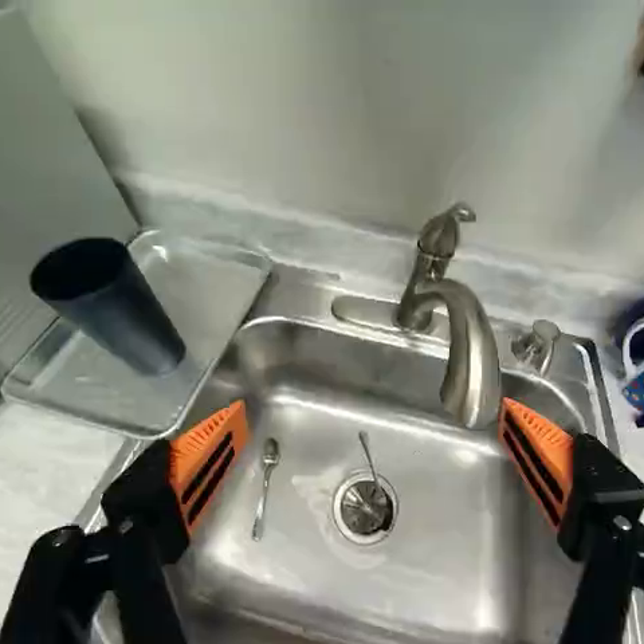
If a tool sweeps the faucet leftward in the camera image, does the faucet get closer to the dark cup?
Yes.
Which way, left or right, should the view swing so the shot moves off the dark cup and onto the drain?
Right.
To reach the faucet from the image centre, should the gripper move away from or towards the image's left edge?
Away from.
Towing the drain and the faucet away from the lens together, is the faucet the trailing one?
Yes.
